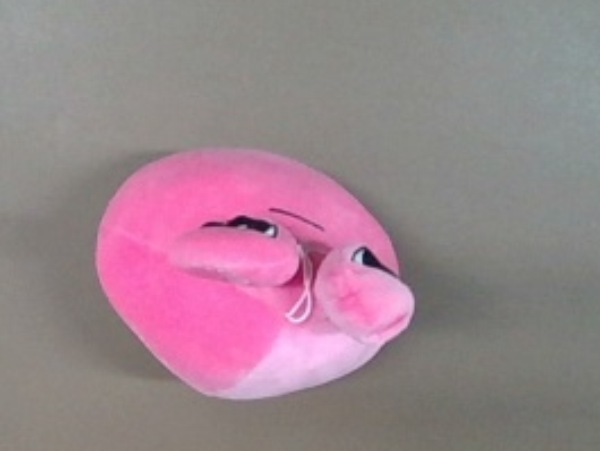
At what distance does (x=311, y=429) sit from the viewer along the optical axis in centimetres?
62.7

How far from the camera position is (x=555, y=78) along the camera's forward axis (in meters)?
0.617

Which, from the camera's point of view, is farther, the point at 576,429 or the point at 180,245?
the point at 576,429

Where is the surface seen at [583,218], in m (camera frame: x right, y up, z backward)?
(0.187, 0.003, -0.632)

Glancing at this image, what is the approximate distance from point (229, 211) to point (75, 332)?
0.185m

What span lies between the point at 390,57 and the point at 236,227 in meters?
0.220

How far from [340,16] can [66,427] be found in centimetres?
33.6

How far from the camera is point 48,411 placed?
0.600m

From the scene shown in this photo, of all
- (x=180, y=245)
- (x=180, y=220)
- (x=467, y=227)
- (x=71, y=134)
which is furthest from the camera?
(x=467, y=227)

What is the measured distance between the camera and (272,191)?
49.8cm

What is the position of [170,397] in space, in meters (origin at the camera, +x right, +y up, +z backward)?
(-0.091, -0.122, -0.611)

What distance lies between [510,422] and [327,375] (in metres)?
0.195

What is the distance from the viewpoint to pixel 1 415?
596mm

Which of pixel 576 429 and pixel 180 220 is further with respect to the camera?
pixel 576 429

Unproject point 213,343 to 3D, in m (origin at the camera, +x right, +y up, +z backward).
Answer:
(-0.048, -0.066, -0.487)

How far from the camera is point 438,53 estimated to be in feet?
1.984

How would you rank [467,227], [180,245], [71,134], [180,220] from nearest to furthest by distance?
[180,245]
[180,220]
[71,134]
[467,227]

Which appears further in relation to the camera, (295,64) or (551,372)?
(551,372)

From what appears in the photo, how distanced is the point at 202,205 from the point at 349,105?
0.522 ft

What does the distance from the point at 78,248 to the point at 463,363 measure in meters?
0.280

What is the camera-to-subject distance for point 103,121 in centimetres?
58.1

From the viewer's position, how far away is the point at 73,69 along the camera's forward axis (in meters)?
0.574

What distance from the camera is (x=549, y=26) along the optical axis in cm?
61.2
